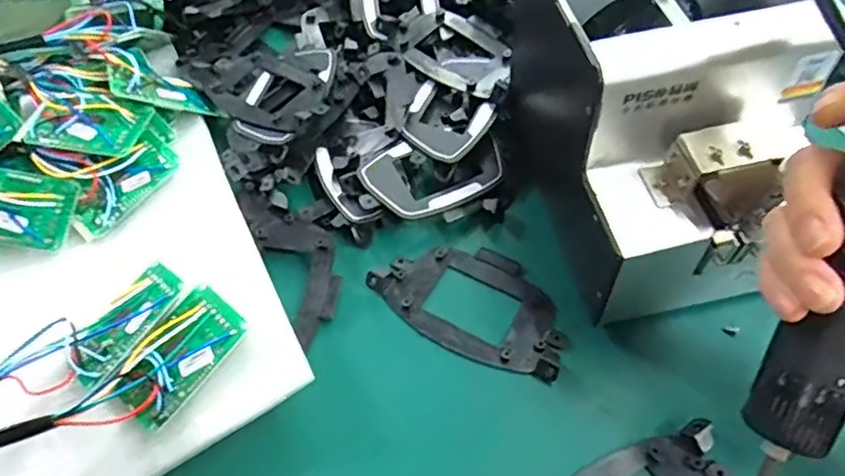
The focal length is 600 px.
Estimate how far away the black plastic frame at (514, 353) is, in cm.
37.0
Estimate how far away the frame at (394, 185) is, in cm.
41.0
